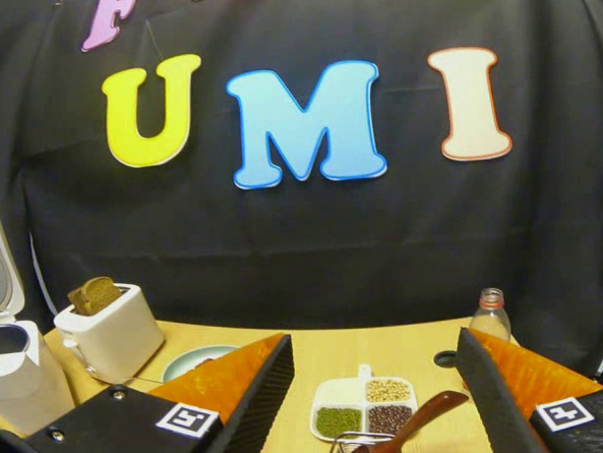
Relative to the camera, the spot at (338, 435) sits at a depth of 349 millimeters.
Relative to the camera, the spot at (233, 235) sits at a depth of 731 millimeters.
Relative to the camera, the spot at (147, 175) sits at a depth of 738 millimeters.
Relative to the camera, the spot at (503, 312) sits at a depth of 322 millimeters.
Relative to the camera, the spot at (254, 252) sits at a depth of 731 millimeters.
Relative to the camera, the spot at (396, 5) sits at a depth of 573 millimeters.
